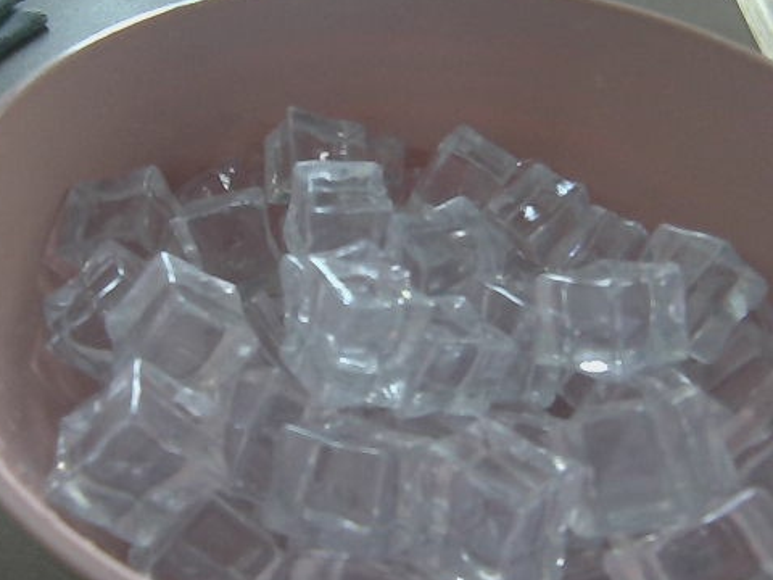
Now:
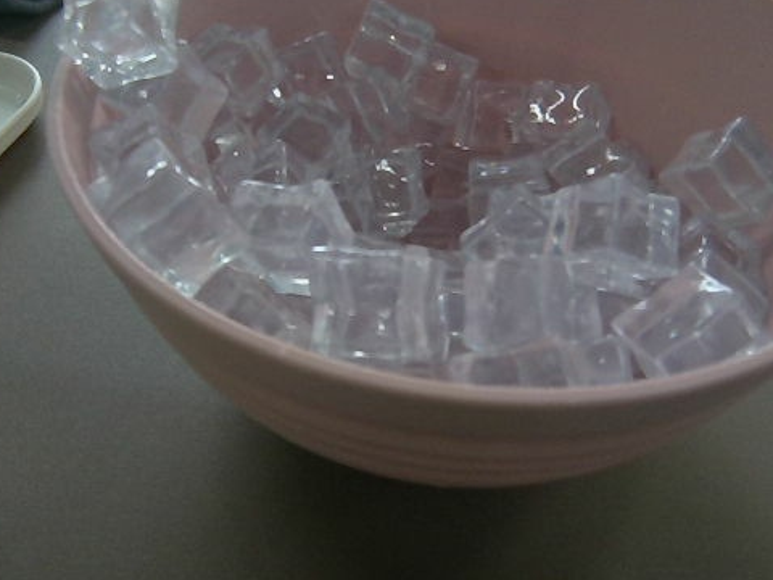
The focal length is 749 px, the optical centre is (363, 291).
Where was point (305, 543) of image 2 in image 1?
out of view
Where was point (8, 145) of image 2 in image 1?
out of view
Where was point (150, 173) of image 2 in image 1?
moved
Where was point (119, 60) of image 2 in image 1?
moved
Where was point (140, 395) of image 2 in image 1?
out of view
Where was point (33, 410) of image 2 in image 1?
out of view
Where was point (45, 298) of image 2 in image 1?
out of view
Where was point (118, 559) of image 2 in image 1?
out of view
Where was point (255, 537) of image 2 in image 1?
out of view
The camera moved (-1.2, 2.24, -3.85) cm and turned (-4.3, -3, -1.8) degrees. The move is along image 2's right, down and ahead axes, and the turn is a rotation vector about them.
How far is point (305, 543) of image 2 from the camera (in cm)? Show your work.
Match in image 1: out of view, so can't triangulate
Estimated depth ≈ 20.0 cm
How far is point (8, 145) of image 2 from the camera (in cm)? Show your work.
Match in image 1: out of view, so can't triangulate
Estimated depth ≈ 31.4 cm
